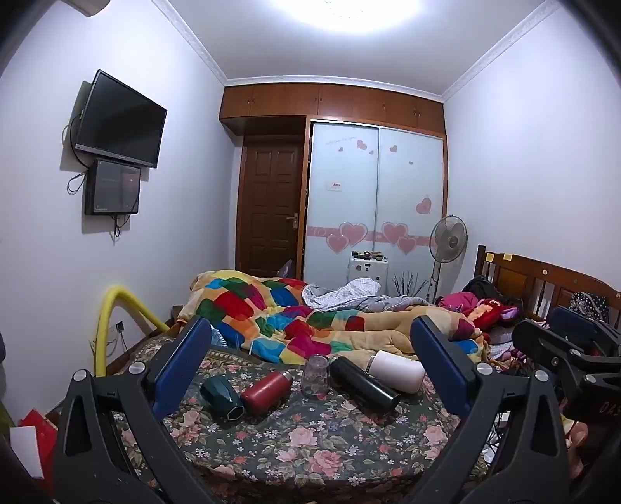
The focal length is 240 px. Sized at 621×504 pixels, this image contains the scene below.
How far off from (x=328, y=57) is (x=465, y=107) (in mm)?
1452

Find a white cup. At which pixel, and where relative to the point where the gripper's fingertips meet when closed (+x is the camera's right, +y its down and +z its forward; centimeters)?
(395, 370), offset (19.9, 25.0, 35.8)

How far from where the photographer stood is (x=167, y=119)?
142.7 centimetres

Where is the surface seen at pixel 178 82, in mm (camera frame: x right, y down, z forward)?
(-1112, -1395, 1393)

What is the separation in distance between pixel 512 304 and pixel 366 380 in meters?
1.181

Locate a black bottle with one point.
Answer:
[363,382]

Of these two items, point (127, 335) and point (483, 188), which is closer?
point (127, 335)

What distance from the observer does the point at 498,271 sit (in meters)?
1.330

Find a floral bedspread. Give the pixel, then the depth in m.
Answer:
(310, 438), 0.360 m

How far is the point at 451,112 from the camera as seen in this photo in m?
2.001

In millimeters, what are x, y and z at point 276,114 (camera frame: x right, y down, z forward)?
(-379, -1488, 2302)

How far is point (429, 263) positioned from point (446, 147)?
1.357 meters

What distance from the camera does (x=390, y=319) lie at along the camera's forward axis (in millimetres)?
956

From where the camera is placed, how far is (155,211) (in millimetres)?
1494

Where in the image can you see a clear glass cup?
(315, 374)

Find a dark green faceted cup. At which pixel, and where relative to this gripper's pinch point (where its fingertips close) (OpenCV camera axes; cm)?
(222, 399), offset (-17.9, 26.7, 25.6)

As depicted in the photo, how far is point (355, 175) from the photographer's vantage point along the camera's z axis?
7.790ft

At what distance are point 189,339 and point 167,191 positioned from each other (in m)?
1.963

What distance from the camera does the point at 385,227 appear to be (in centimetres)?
241.1

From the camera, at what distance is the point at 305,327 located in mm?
935

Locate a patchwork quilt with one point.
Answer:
[294,314]

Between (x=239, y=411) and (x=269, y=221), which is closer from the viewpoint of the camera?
(x=239, y=411)
